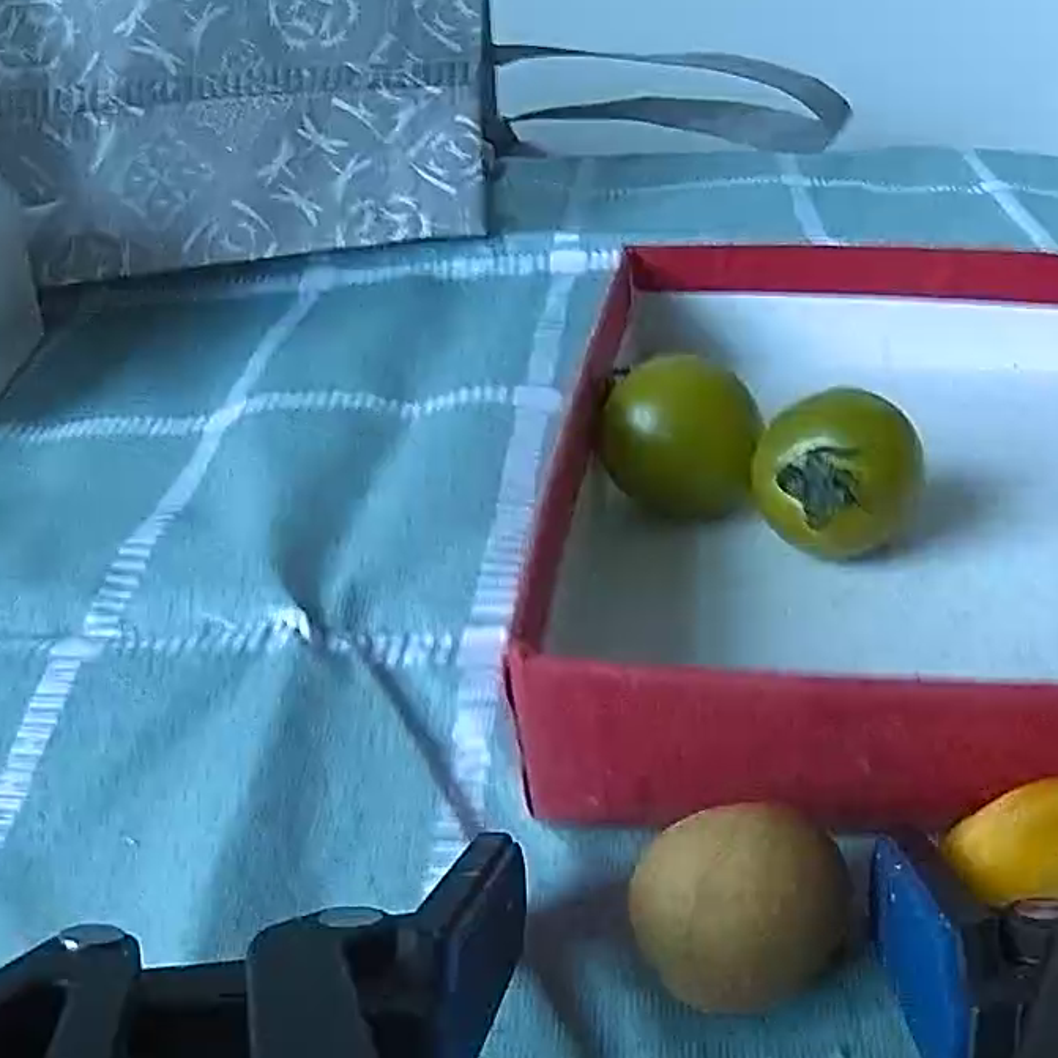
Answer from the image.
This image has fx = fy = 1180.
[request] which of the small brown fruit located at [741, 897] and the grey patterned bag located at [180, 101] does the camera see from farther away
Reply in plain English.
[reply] The grey patterned bag is more distant.
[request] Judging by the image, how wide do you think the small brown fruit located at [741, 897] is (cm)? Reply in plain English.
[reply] Looks like 2.8 cm.
